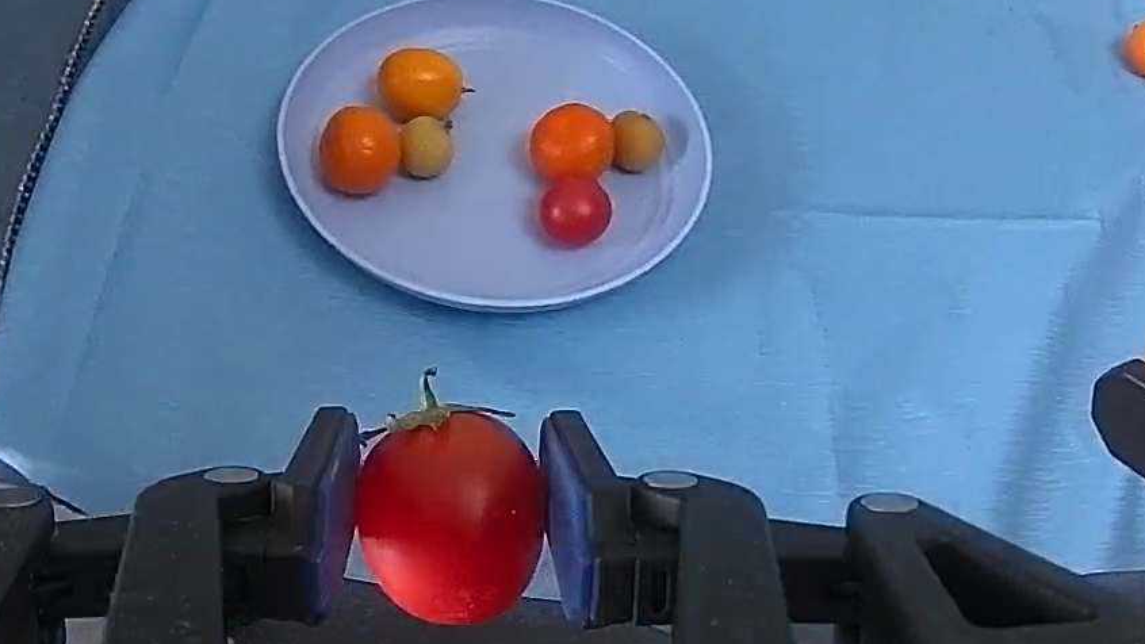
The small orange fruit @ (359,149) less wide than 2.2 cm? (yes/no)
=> no
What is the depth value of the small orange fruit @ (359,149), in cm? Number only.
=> 41.7
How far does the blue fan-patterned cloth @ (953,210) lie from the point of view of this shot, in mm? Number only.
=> 446
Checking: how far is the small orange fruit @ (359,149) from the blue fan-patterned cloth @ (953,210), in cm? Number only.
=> 28.3
